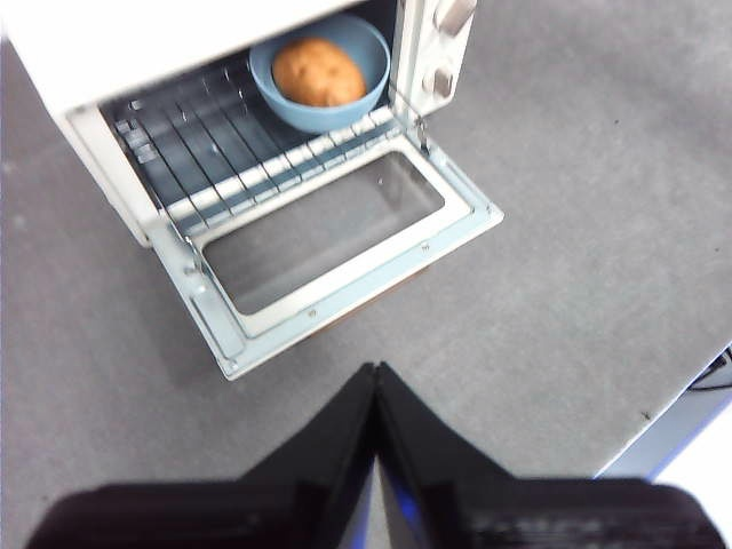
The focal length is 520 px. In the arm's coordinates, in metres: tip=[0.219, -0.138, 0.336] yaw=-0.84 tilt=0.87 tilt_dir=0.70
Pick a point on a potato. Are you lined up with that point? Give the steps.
Potato: pixel (318, 71)
Where the gripper would land if lowered straight down: (363, 520)
Offset right in the image ≈ -0.044 m
Offset up in the image ≈ 0.350 m
Image right, in the arm's axes = (cos(yaw), sin(yaw)) = (cos(-0.84), sin(-0.84)) = (0.667, -0.745)
Image up, in the arm's axes = (-sin(yaw), cos(yaw)) = (0.745, 0.667)
Move = offset right · image right + offset up · image up = -0.044 · (0.667, -0.745) + 0.350 · (0.745, 0.667) = (0.231, 0.266) m
Goal = tip + move = (0.219, -0.138) + (0.231, 0.266) = (0.450, 0.128) m
Distance to move = √(0.231² + 0.266²) = 0.352 m
Lined up (within 0.02 m)? 0.352 ≥ 0.02, so no
